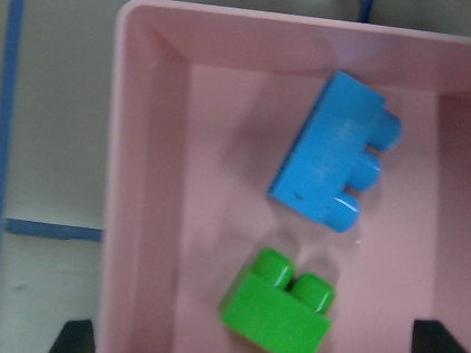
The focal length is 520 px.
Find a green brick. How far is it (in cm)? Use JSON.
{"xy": [271, 309], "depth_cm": 35.6}
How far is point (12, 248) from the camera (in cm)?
37.9
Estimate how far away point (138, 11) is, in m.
0.276
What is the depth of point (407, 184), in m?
0.394
